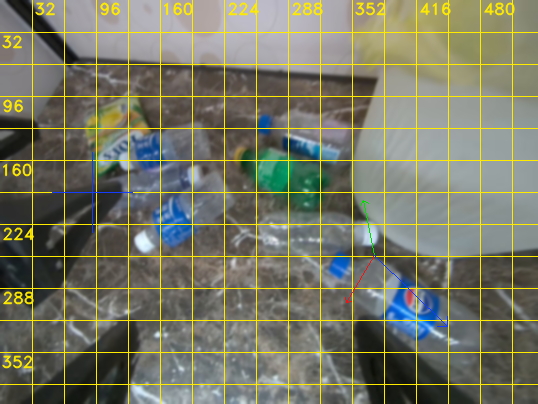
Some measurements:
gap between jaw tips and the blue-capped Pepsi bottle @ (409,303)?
Measured from the fingertips, the blue-capped Pepsi bottle @ (409,303) is 24.2 cm away.
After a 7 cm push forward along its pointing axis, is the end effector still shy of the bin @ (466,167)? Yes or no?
yes
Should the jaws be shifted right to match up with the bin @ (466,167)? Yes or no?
yes
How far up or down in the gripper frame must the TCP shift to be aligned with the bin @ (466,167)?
Aligning the fingers with the bin @ (466,167), as seen in the wrist camera, takes a vertical move of 3.7 cm up.
